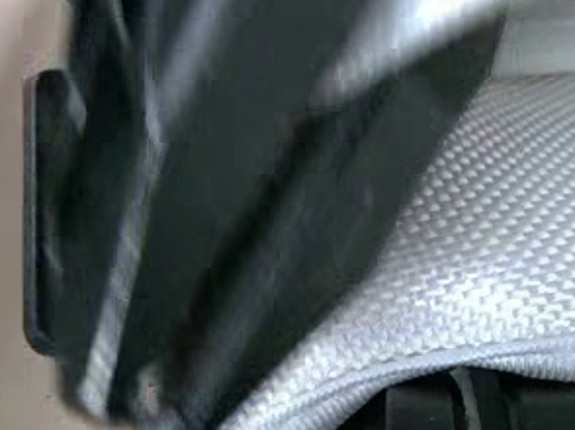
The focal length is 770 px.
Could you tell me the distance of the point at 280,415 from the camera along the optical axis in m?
0.078

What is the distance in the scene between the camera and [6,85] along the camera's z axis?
0.172 metres

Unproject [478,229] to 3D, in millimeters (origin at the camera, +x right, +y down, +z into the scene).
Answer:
(22, 2, 86)

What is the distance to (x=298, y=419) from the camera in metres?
0.079

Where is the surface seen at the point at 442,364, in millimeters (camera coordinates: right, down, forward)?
(16, 15, 77)

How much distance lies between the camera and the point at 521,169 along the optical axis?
92 mm

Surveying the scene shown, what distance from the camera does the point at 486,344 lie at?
0.254ft

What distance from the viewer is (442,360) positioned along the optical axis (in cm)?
7.7

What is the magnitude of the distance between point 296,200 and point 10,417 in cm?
8.2

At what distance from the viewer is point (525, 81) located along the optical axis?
0.340ft

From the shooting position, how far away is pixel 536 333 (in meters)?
0.078

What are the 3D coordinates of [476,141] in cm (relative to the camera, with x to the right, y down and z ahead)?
(2.3, -0.9, 9.4)

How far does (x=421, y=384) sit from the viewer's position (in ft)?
0.250
